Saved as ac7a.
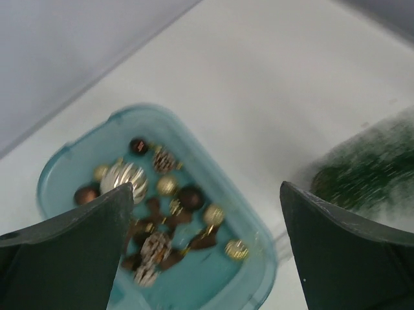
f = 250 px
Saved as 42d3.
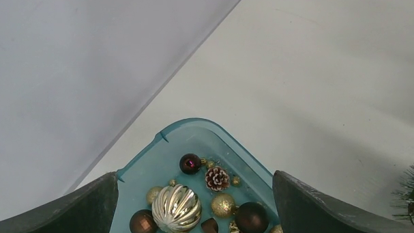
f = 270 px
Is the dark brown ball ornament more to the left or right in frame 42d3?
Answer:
left
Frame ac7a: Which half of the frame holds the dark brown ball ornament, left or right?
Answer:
left
